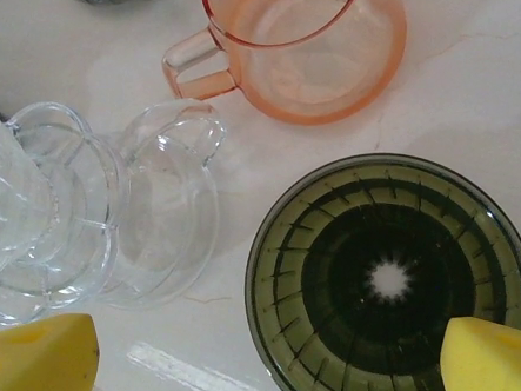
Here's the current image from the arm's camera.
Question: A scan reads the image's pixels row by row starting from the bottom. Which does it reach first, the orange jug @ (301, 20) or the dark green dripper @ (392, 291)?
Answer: the dark green dripper

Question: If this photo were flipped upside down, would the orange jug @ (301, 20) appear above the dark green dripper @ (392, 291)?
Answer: no

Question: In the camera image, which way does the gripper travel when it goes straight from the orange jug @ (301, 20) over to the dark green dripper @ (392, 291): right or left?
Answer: right

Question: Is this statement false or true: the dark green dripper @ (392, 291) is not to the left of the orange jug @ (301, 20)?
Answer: true

